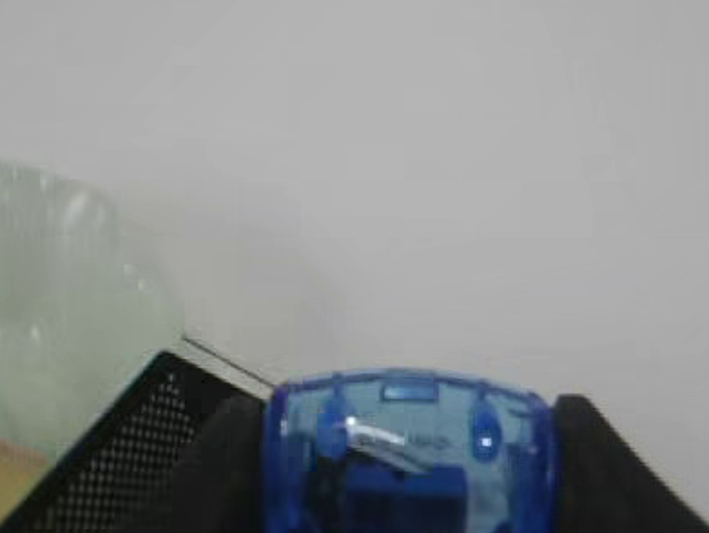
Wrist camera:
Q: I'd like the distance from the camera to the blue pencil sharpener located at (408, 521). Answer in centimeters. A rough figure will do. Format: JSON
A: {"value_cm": 11}
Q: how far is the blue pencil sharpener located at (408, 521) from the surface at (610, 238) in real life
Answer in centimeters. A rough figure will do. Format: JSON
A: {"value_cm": 28}
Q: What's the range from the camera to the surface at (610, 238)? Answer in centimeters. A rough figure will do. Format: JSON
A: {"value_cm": 37}
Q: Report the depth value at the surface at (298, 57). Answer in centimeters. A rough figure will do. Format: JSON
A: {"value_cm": 47}
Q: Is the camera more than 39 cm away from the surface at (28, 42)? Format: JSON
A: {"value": true}
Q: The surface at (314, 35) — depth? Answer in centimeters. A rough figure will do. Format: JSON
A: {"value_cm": 49}
